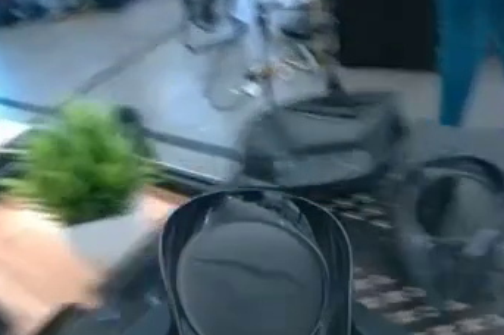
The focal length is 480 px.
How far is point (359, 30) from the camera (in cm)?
221.1
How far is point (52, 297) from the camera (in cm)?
45.5
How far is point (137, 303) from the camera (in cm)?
23.1
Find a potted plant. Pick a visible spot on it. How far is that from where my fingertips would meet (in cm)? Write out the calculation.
Where the fingertips would meet: pixel (257, 322), depth ≈ 10.9 cm
Potted plant: pixel (78, 181), depth ≈ 38.0 cm
Forward = object depth − fingertip depth = 38.0 − 10.9 = 27.1 cm
Right of the fingertips ≈ -11.5 cm
Down from the fingertips ≈ -6.6 cm
Distance = √(forward² + right² + down²) = √(27.1² + (-11.5)² + (-6.6)²) = 30.2 cm
